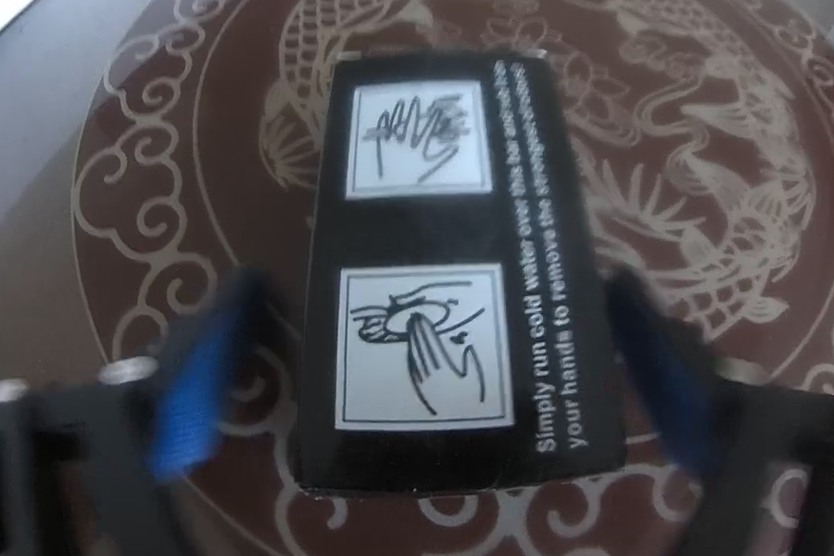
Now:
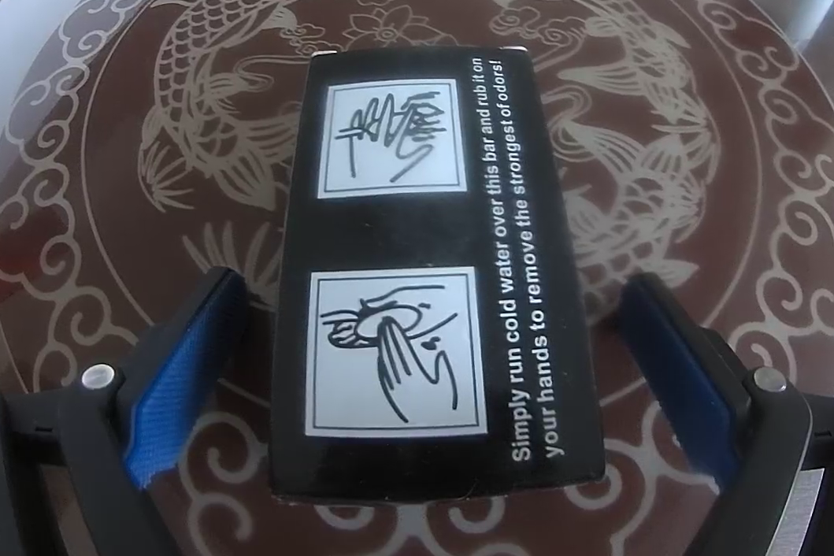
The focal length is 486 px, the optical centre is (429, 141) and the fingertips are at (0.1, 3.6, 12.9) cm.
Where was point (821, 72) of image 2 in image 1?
out of view
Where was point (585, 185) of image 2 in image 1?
[700, 217]
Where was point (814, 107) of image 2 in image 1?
out of view
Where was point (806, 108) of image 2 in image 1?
out of view
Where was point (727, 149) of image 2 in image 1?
[820, 200]
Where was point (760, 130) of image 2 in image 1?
out of view
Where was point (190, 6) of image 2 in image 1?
out of view
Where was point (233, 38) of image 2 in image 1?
[366, 24]
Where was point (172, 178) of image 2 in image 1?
[298, 155]
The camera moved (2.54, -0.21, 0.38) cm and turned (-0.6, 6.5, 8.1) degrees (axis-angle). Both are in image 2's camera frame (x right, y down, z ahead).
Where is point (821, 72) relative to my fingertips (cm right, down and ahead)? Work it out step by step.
Match in image 1: out of view, so can't triangulate
Depth by eye ≈ 17.4 cm
Right of the camera ≈ 18.6 cm
Down from the camera ≈ -3.3 cm
From the fingertips = (right, down, depth) − fingertips = (18.6, -3.3, 17.4) − (0.1, 3.6, 12.9) = (18.5, -6.9, 4.5) cm
Is that point where the fingertips would close? no
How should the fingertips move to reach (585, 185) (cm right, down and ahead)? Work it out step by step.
Match in image 1: (700, 217)
Lens distortion: too large to triangulate
Depth by eye ≈ 13.9 cm
Right of the camera = (x − centre x) × depth ÷ focal length = (585 − 429) × 13.9 ÷ 486 = 4.5 cm
Down from the camera = (y − centre y) × depth ÷ focal length = (185 − 141) × 13.9 ÷ 486 = 1.3 cm
From the fingertips = (right, down, depth) − fingertips = (4.5, 1.3, 13.9) − (0.1, 3.6, 12.9) = (4.4, -2.3, 1.0) cm
Is that point where the fingertips would close? no
